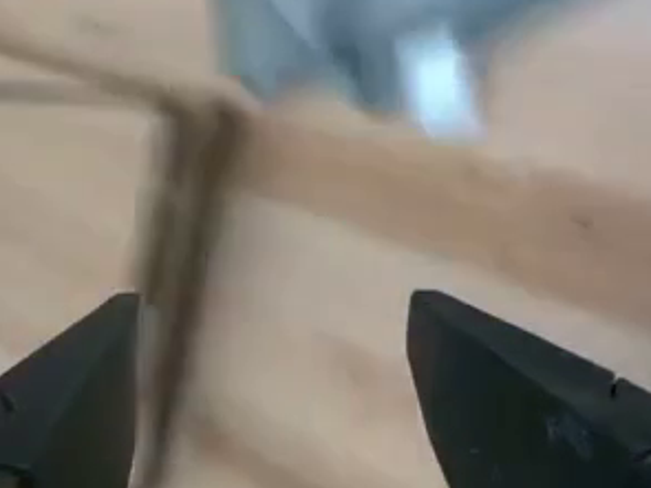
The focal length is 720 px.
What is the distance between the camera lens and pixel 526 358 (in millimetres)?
85

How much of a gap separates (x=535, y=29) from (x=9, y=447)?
0.24m

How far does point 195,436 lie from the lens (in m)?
0.36

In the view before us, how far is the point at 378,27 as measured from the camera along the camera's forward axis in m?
0.28

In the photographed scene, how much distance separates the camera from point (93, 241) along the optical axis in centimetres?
38.2

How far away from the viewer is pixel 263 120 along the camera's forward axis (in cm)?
32.4

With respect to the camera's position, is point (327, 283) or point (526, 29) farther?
point (327, 283)

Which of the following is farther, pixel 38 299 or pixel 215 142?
pixel 38 299

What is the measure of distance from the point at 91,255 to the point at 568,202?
9.55 inches

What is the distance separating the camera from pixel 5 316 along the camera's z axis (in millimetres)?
426

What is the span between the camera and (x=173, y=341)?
1.136 feet

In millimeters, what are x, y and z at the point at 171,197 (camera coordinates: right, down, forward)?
(-72, -21, 325)

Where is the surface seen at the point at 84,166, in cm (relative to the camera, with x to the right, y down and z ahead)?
(-13.4, -4.3, 38.2)

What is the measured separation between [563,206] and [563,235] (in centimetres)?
1.0

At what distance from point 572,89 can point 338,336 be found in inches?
5.29

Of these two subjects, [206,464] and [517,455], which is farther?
[206,464]

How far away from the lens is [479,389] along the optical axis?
0.09 meters

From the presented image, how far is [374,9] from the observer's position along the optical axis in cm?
28.0

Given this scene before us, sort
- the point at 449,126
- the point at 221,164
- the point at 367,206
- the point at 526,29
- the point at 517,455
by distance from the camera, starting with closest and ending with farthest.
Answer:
the point at 517,455
the point at 526,29
the point at 449,126
the point at 367,206
the point at 221,164

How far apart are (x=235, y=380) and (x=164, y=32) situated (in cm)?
17.6

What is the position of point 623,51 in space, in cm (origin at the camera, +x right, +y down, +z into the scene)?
(9.9, -6.5, 25.6)

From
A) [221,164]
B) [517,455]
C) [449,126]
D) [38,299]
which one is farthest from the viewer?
[38,299]

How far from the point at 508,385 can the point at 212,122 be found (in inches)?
10.88
